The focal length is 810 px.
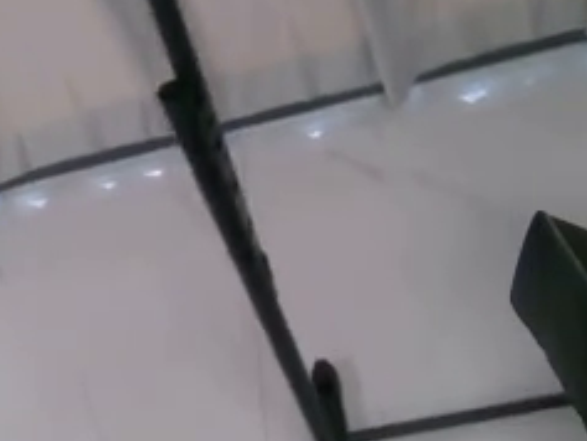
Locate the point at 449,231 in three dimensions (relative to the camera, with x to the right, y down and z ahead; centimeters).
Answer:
(24.8, 2.0, 139.2)

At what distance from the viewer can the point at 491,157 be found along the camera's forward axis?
147.7 cm

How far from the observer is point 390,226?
56.12 inches

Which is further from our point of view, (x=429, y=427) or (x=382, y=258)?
(x=382, y=258)

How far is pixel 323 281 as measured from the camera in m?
1.375

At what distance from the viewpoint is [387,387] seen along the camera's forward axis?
122.6cm

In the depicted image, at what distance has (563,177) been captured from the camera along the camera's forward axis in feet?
4.653

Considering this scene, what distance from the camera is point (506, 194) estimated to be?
1419 mm

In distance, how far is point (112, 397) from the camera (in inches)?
51.34

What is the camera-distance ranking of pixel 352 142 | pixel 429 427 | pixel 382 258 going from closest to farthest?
1. pixel 429 427
2. pixel 382 258
3. pixel 352 142

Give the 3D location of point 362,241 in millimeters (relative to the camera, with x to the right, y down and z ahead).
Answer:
(111, 37, 1412)

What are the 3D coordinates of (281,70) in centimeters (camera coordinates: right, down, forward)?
(-3.1, -28.9, 159.3)

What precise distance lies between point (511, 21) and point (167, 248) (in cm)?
74.9

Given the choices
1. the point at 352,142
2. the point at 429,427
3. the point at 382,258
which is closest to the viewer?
the point at 429,427

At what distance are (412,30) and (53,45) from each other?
0.657 meters

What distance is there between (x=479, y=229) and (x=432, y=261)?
0.096m

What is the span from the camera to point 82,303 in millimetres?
1447

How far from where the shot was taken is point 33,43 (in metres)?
1.441

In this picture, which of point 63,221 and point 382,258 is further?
point 63,221

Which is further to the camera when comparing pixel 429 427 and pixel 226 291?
pixel 226 291

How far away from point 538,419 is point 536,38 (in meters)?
0.747

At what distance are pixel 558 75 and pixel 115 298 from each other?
35.30 inches

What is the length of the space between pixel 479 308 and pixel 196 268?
48.3 centimetres
